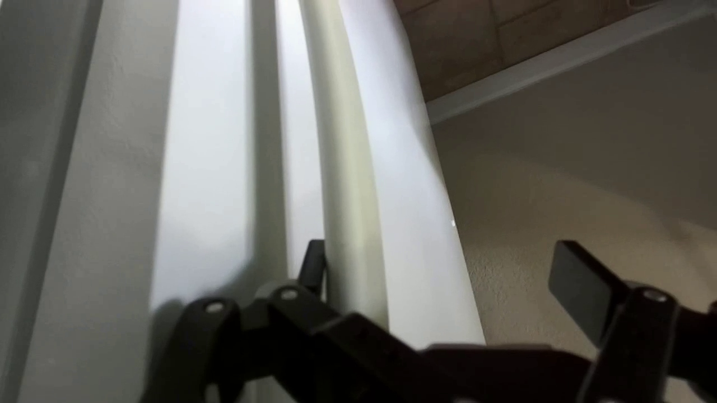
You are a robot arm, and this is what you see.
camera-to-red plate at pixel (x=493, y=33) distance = red plate not found
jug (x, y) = jug not visible
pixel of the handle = (x=353, y=224)
